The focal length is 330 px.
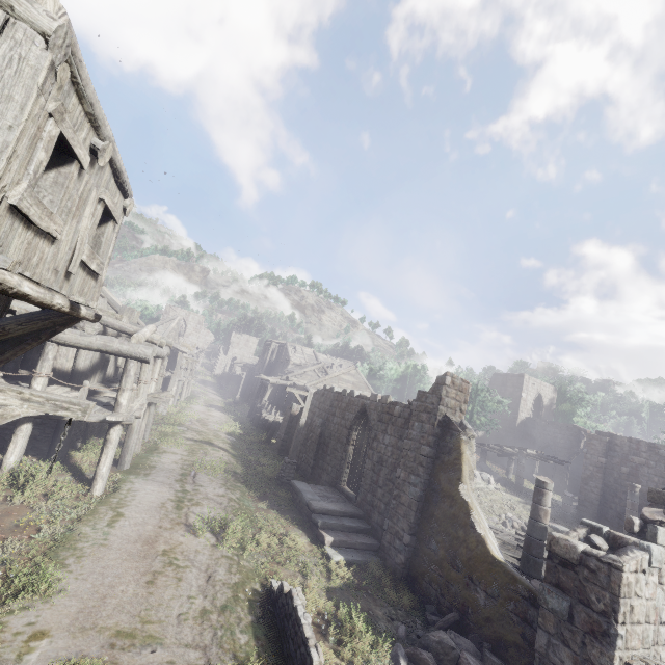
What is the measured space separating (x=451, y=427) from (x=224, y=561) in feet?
25.7

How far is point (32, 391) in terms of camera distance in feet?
12.1

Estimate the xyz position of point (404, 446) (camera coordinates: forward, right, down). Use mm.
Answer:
(12383, 2689, 4237)

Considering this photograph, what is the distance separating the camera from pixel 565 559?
6.87m

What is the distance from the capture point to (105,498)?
10375mm

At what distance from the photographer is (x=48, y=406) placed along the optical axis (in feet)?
12.1

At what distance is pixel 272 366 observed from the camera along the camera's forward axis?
54719 millimetres

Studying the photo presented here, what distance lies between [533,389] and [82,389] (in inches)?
1605

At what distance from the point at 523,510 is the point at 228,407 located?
100 ft

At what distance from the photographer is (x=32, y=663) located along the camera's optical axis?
16.8 feet

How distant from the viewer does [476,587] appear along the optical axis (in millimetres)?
8711

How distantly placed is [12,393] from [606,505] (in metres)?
31.1

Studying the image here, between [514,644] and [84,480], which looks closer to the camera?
[514,644]

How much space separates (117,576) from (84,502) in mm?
3901

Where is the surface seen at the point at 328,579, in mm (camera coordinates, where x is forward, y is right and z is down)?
(9812, -107, 7283)

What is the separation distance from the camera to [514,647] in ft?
24.6

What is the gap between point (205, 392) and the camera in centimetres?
5028

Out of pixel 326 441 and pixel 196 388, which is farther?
pixel 196 388

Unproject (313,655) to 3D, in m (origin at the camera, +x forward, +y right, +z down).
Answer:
(5.88, -0.34, 5.70)

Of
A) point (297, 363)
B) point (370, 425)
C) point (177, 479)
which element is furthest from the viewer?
point (297, 363)

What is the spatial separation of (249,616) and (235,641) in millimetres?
802

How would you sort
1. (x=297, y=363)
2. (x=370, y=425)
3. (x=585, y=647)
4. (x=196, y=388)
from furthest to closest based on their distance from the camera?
(x=196, y=388), (x=297, y=363), (x=370, y=425), (x=585, y=647)

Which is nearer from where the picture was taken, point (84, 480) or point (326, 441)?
point (84, 480)
